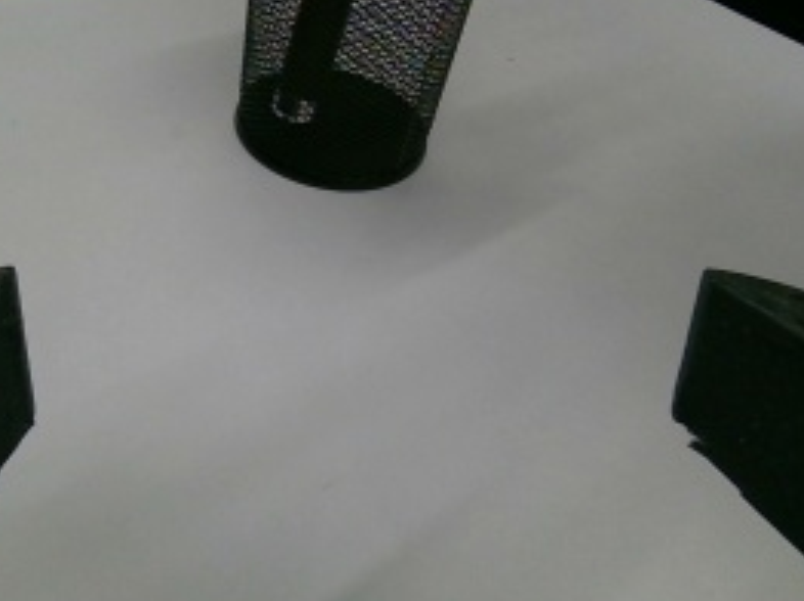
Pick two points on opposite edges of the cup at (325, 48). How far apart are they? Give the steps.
True span: about 7.5 cm
Opposite edges: (246, 41), (451, 59)
Span in pixels = sqrt((451 - 246)^2 + (59 - 41)^2) = 206 px
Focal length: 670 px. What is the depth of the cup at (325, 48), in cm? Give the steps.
Depth = focal length * true span / span in pixels = 670 * 7.5 / 206 = 24.4 cm
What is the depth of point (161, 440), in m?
0.18
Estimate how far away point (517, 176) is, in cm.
29.0
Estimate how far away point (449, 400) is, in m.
0.20
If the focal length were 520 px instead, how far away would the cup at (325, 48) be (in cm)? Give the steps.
Depth = focal length * true span / span in pixels = 520 * 7.5 / 206 = 18.9 cm
